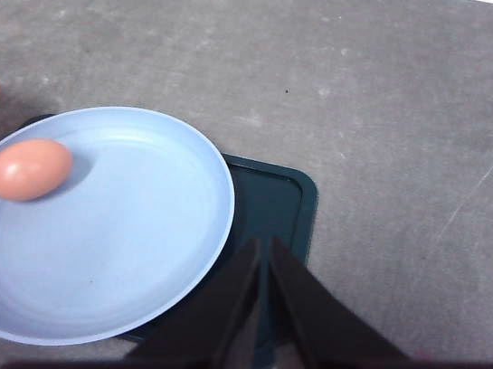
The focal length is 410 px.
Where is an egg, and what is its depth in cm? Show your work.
Pixel: (33, 165)
Endpoints: (16, 143), (39, 196)
Size in the image = sqrt((39 - 16)^2 + (196 - 143)^2) = 58 px
True size: about 4.2 cm
Distance = focal length * true size / size in the image = 410 * 4.2 / 58 = 29.7 cm
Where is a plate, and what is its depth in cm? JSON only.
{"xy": [78, 264], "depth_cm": 28.8}
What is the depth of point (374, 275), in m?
0.308
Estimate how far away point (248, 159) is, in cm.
36.5
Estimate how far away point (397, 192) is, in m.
0.363
